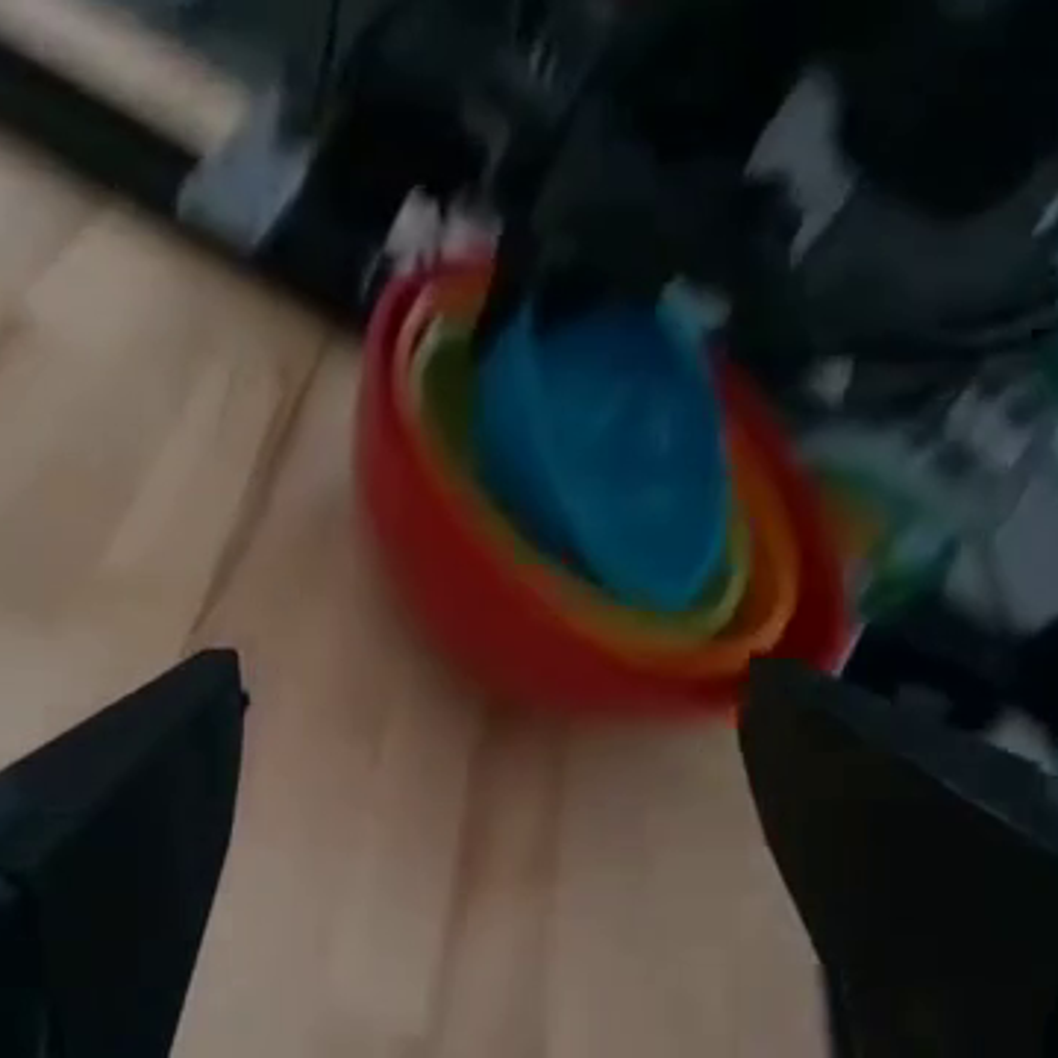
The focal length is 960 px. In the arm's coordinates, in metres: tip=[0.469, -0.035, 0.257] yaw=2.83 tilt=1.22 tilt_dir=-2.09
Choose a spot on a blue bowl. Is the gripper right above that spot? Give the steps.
Blue bowl: pixel (606, 471)
Spot straight below the gripper: below the image
Gap right in the image ~ 0.133 m
Gap up in the image ~ 0.238 m
Image right, in the arm's axes = (cos(yaw), sin(yaw)) = (cos(2.83), sin(2.83)) = (-0.952, 0.307)
Image up, in the arm's axes = (-sin(yaw), cos(yaw)) = (-0.307, -0.952)
Move = gap right * image right + gap up * image up = 0.133 * (-0.952, 0.307) + 0.238 * (-0.307, -0.952) = (-0.200, -0.186) m
Target = tip + move = (0.469, -0.035) + (-0.200, -0.186) = (0.269, -0.221) m
Distance to move = sqrt((-0.200)**2 + (-0.186)**2) = 0.273 m
Lined up (within 0.02 m)? 0.273 >= 0.02, so no
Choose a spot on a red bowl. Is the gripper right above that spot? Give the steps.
Red bowl: pixel (489, 621)
Spot straight below the gripper: below the image
Gap right in the image ~ 0.101 m
Gap up in the image ~ 0.176 m
Image right, in the arm's axes = (cos(yaw), sin(yaw)) = (cos(2.83), sin(2.83)) = (-0.952, 0.307)
Image up, in the arm's axes = (-sin(yaw), cos(yaw)) = (-0.307, -0.952)
Move = gap right * image right + gap up * image up = 0.101 * (-0.952, 0.307) + 0.176 * (-0.307, -0.952) = (-0.150, -0.137) m
Target = tip + move = (0.469, -0.035) + (-0.150, -0.137) = (0.319, -0.172) m
Distance to move = sqrt((-0.150)**2 + (-0.137)**2) = 0.203 m
Lined up (within 0.02 m)? 0.203 >= 0.02, so no
